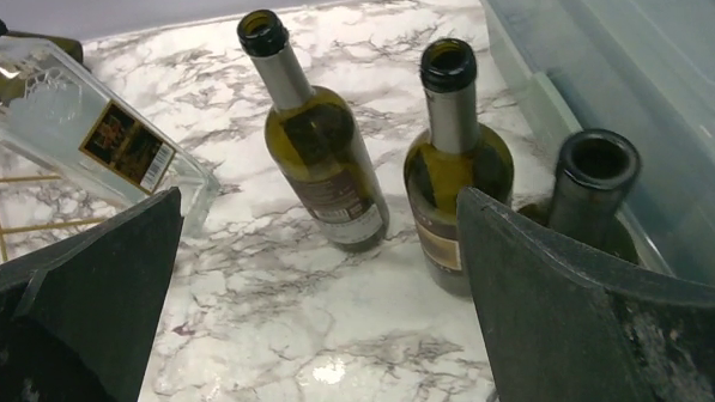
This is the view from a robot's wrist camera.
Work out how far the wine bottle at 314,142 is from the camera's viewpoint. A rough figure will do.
About 14 inches.
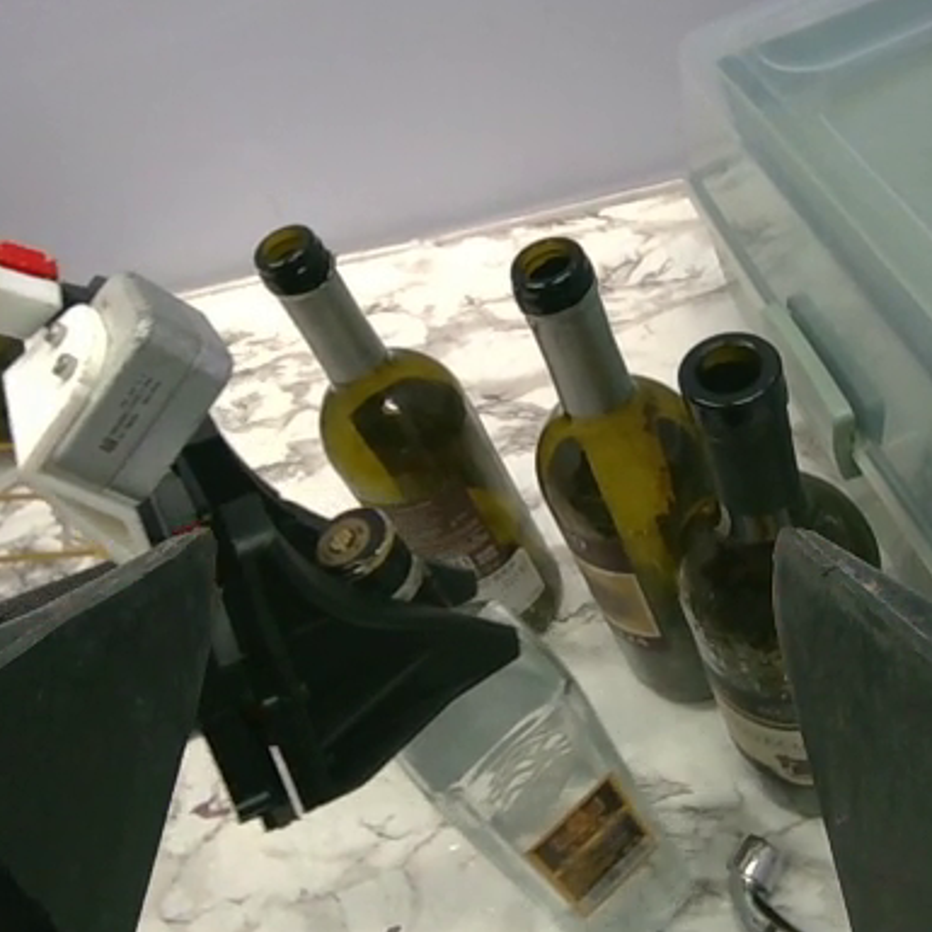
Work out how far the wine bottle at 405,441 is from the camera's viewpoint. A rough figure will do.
About 17 inches.
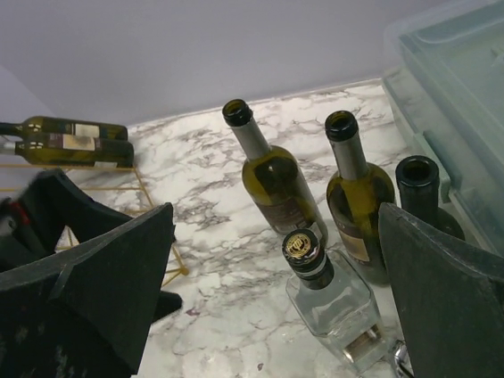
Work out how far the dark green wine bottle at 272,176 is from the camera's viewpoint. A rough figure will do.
About 16 inches.
